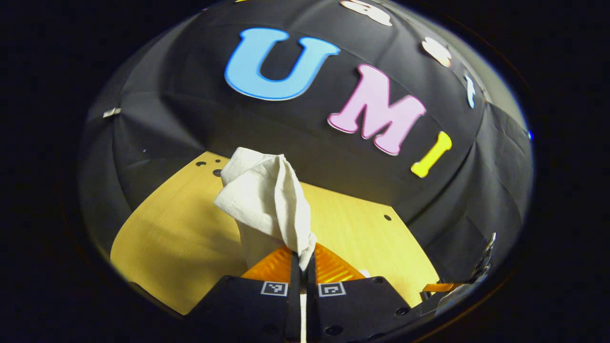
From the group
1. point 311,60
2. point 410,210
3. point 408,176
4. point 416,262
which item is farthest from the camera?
point 410,210

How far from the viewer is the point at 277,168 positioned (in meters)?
0.146

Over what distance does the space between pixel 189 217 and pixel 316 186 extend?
0.551 meters

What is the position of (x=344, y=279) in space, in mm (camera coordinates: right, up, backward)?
(23, -70, -67)

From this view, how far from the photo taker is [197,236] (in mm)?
269

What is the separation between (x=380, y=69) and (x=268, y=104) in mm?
407

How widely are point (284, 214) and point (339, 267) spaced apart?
0.212 ft

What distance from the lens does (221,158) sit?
636 mm

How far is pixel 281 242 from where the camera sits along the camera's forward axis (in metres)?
0.120

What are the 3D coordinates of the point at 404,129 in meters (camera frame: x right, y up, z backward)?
(0.392, 0.200, -0.484)

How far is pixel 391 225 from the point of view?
647 millimetres

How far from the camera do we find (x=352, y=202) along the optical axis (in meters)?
0.727

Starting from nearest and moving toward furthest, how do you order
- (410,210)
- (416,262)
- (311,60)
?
1. (311,60)
2. (416,262)
3. (410,210)

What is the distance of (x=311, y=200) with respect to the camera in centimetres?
60.9

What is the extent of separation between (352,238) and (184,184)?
615 mm

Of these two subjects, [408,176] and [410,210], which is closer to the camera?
[408,176]

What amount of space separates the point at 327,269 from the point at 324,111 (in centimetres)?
49.3

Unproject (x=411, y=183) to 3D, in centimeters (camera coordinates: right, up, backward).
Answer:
(56.0, -5.5, -66.2)

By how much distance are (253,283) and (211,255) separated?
0.968 ft

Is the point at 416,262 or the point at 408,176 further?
the point at 408,176

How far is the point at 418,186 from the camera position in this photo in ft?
2.195

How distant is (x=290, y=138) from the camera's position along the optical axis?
1.767 feet

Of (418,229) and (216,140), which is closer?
(216,140)
